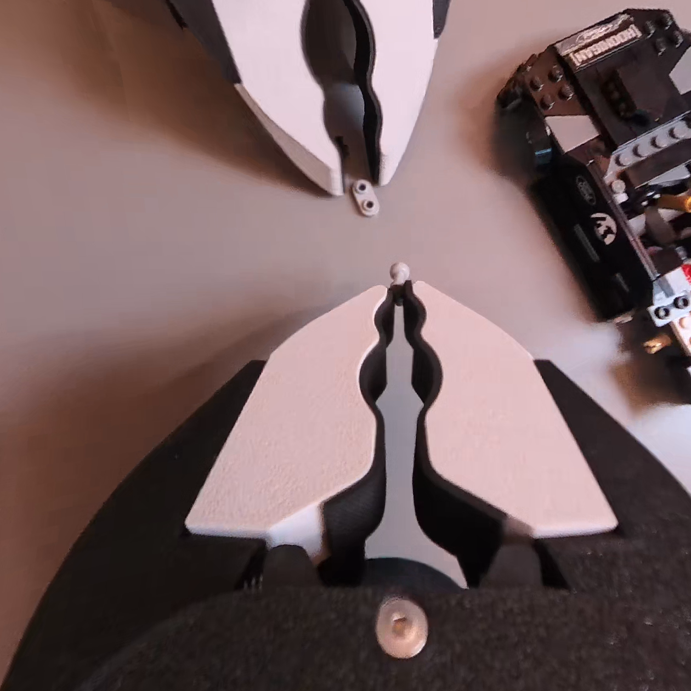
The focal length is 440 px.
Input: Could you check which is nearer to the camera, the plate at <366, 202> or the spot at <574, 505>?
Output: the spot at <574, 505>
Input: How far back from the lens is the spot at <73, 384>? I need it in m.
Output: 0.194 m
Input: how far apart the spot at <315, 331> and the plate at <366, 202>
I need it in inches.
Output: 3.7 in
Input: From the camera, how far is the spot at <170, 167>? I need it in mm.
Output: 193 mm
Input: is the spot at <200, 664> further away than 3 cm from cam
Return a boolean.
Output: true
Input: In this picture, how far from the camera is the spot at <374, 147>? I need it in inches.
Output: 6.4 in
